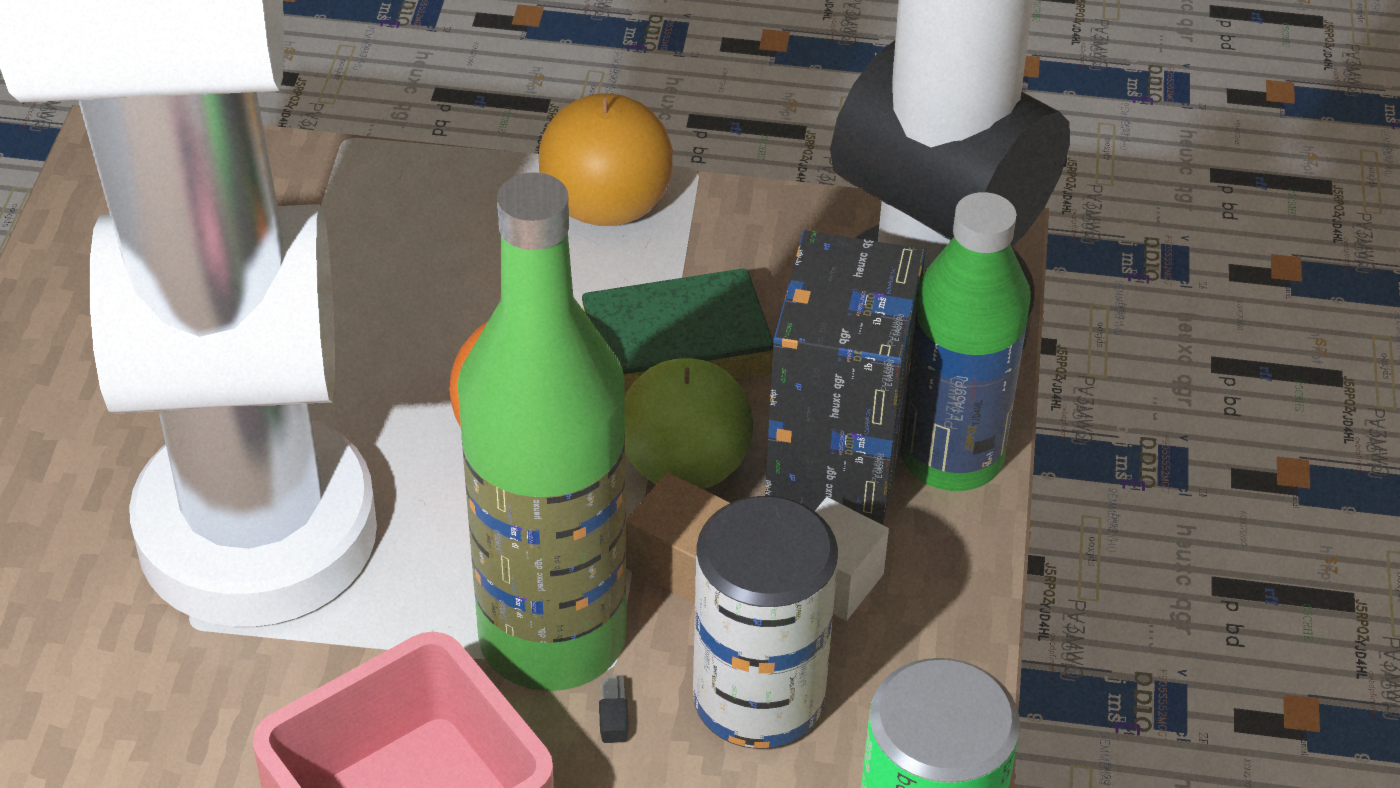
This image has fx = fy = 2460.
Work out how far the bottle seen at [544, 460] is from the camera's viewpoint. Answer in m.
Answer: It's about 1.10 meters away.
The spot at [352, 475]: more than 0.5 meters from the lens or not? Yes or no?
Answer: yes
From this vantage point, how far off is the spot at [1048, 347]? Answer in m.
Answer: 2.43 meters, roughly.
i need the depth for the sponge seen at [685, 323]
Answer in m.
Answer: 1.37 meters.
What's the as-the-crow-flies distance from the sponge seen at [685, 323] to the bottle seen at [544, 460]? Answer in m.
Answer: Just about 0.28 meters.
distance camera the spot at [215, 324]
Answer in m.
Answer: Close to 1.12 meters.
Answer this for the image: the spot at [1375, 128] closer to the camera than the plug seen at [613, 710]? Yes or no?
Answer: no
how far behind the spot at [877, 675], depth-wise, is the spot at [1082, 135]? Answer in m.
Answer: About 1.41 meters further away.
